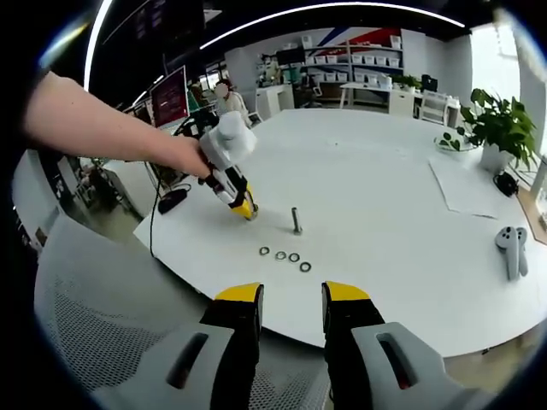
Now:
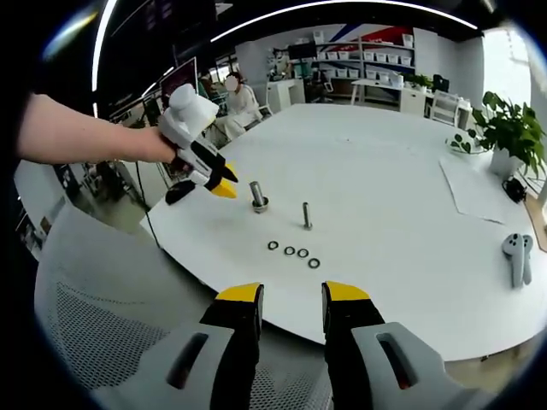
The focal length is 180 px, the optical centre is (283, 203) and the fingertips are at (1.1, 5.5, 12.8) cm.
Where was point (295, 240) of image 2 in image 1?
[286, 245]
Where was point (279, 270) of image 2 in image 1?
[270, 275]
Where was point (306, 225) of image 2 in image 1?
[296, 229]
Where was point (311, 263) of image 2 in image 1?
[302, 267]
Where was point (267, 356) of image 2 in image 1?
[264, 360]
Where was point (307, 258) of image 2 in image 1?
[298, 262]
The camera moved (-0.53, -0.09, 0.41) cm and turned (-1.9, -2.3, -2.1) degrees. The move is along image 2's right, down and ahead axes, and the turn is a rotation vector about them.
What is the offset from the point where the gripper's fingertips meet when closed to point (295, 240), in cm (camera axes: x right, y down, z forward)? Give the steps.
In image 1: (286, 245)
Lens distortion: small
With the camera's turn undone = (286, 245) rotated by (1.9, 2.3, 2.1) degrees = (292, 239)
Shift in x = 292 - 295 = -3 px, too small to triangulate
Estimated depth ≈ 31.7 cm
Right of the camera = (x - centre x) × depth / focal length = (295 - 283) × 31.7 / 180 = 2.1 cm
Down from the camera = (y - centre y) × depth / focal length = (240 - 203) × 31.7 / 180 = 6.5 cm
Offset = (right, down, depth) - fingertips = (2.1, 6.5, 31.7) - (1.1, 5.5, 12.8) = (1.0, 1.0, 18.9) cm
If I closed now, would that point be between the fingertips? no
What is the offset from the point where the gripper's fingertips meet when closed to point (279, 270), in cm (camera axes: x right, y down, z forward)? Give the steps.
In image 1: (270, 275)
Lens distortion: small
With the camera's turn undone = (270, 275) rotated by (1.9, 2.3, 2.1) degrees = (275, 268)
Shift in x = 275 - 279 = -4 px, too small to triangulate
Estimated depth ≈ 27.8 cm
Right of the camera ≈ -0.8 cm
Down from the camera ≈ 10.8 cm
Offset = (right, down, depth) - fingertips = (-0.8, 10.8, 27.8) - (1.1, 5.5, 12.8) = (-1.9, 5.3, 15.0) cm
If I closed now, would that point be between the fingertips? no
